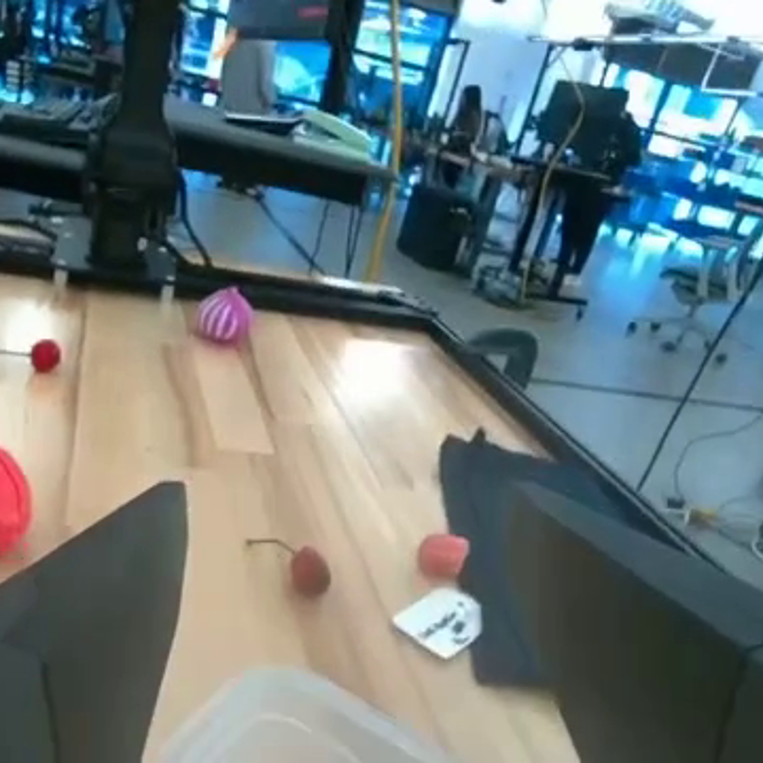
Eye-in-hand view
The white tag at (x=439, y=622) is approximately 0.03 m in width.
